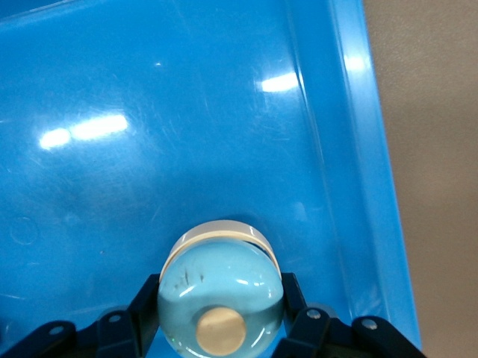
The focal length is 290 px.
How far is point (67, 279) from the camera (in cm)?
17.0
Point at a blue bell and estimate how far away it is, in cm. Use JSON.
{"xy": [222, 297], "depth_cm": 11.5}
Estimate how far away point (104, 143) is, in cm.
15.7
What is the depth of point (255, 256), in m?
0.127
